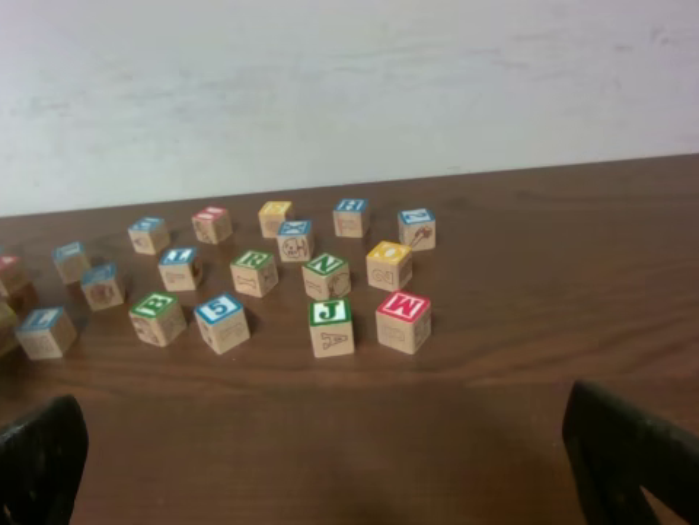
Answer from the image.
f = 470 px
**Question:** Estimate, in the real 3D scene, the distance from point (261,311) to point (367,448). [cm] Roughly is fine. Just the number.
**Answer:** 16

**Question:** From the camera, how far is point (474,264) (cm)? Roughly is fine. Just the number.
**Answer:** 43

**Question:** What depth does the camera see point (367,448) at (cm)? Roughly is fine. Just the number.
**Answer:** 28

